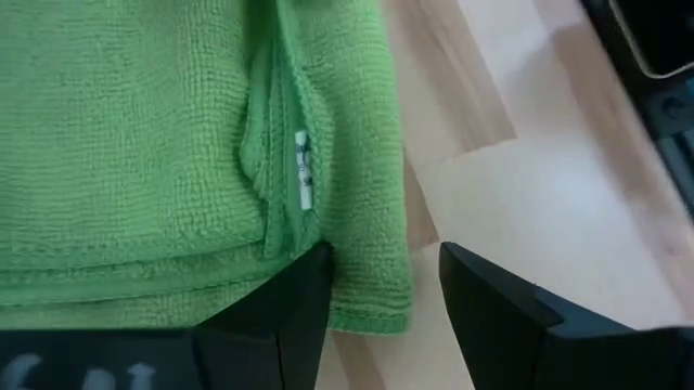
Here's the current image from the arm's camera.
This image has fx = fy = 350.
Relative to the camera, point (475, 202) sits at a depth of 113 millimetres.
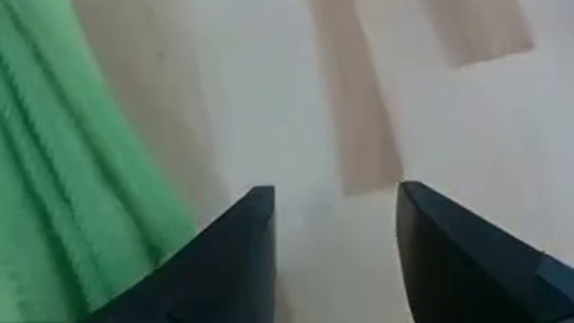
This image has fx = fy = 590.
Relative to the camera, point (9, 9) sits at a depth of 136 millimetres.
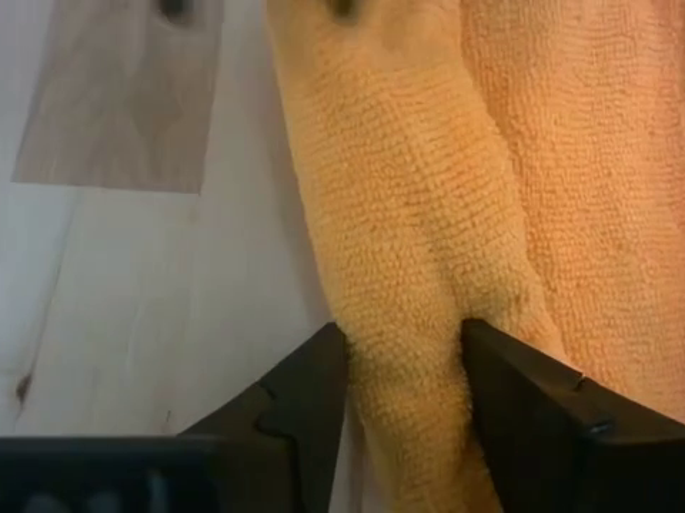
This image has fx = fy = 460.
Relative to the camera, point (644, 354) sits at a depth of 104 millimetres.
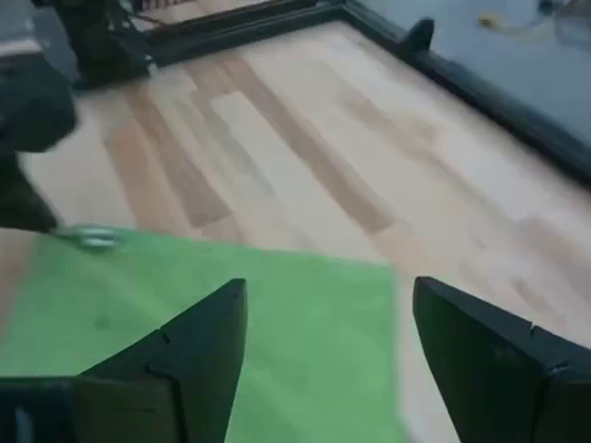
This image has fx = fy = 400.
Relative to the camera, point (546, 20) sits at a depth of 2587 millimetres.
